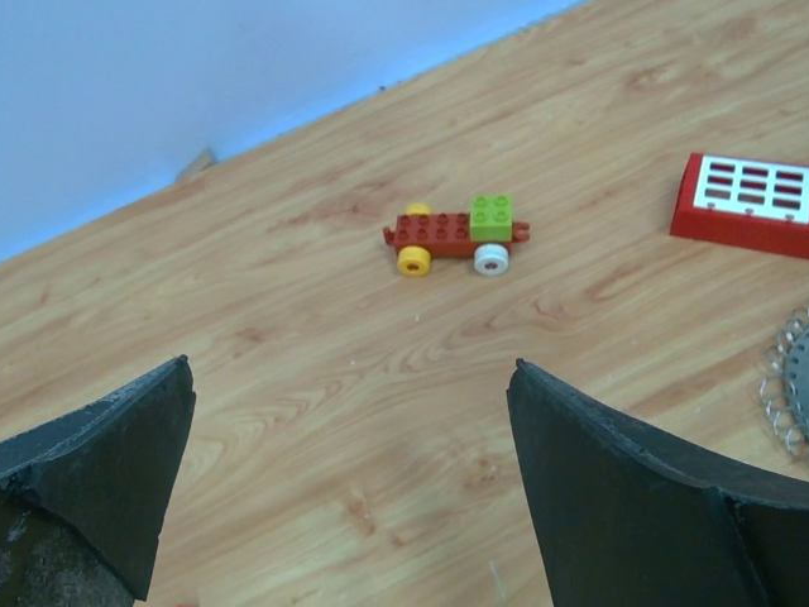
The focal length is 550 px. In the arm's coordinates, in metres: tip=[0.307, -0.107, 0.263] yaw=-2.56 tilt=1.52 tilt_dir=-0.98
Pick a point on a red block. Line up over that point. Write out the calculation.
Red block: pixel (757, 205)
Going straight down, the gripper lands at: (446, 560)
Offset right in the picture ≈ 0.252 m
Offset up in the picture ≈ 0.220 m
Picture right, in the arm's axes = (cos(yaw), sin(yaw)) = (cos(-2.56), sin(-2.56)) = (-0.836, -0.549)
Picture up, in the arm's axes = (-sin(yaw), cos(yaw)) = (0.549, -0.836)
Move = offset right * picture right + offset up * picture up = 0.252 * (-0.836, -0.549) + 0.220 * (0.549, -0.836) = (-0.090, -0.322) m
Goal = tip + move = (0.307, -0.107) + (-0.090, -0.322) = (0.217, -0.429) m
Distance to move = sqrt((-0.090)^2 + (-0.322)^2) = 0.334 m
Lined up already (within 0.02 m)? 0.334 >= 0.02, so no
